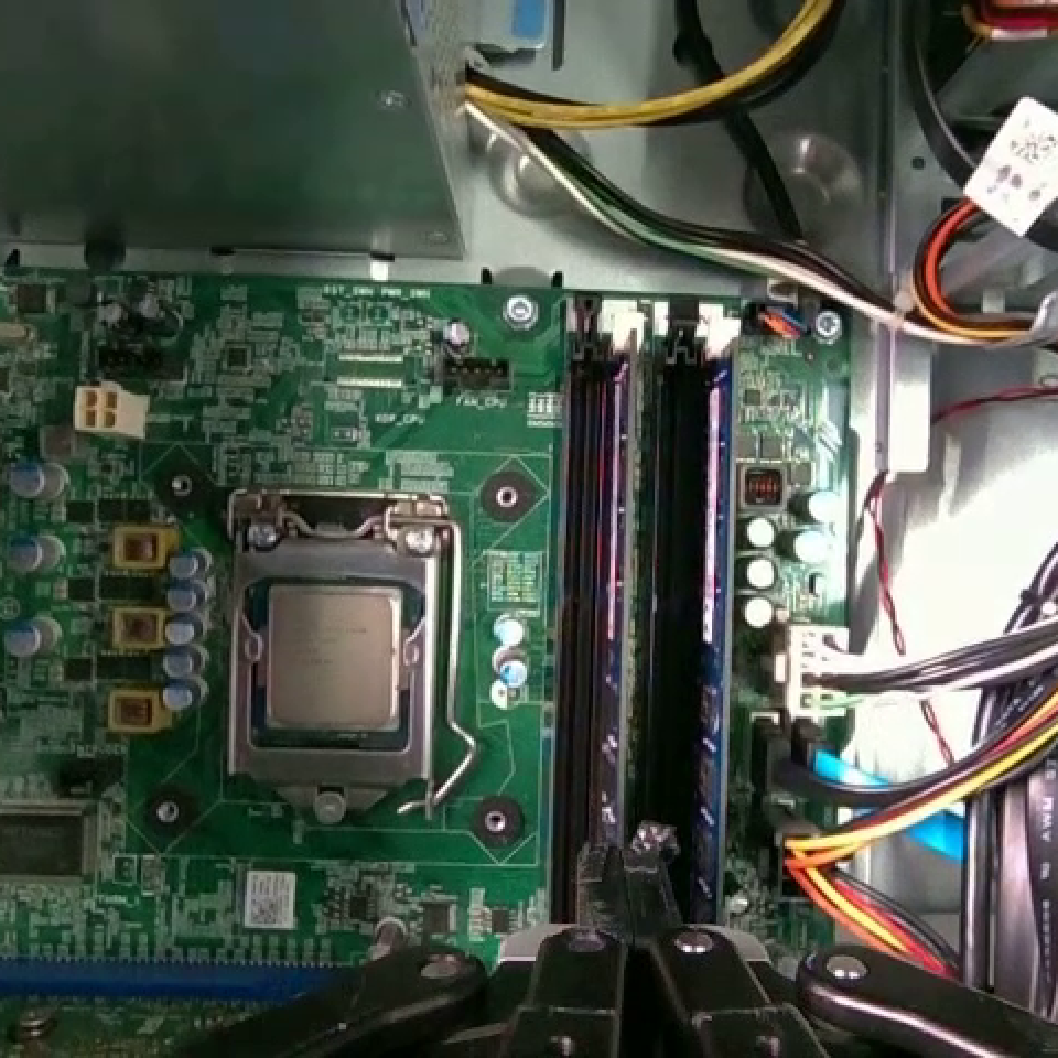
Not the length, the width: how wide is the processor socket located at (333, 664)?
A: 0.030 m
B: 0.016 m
A
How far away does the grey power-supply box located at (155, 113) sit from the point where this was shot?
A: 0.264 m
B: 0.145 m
B
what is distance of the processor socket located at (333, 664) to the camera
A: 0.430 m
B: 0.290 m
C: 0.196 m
C
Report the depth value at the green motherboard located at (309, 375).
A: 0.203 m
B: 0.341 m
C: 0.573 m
A
